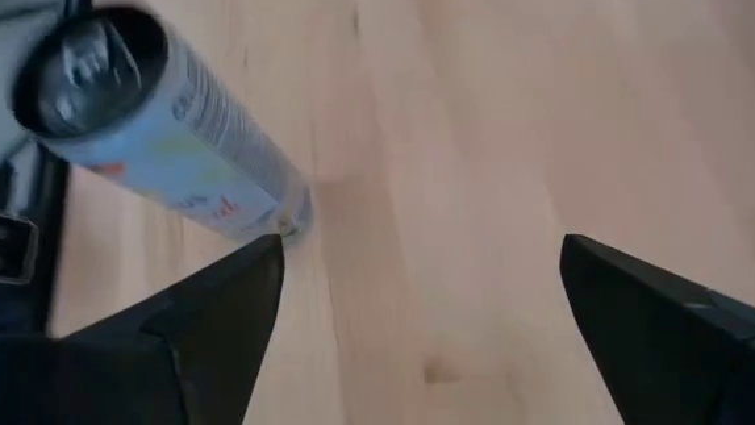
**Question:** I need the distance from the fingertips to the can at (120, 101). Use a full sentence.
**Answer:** Measured at the fingertips, my distance to the can is 105 millimetres.

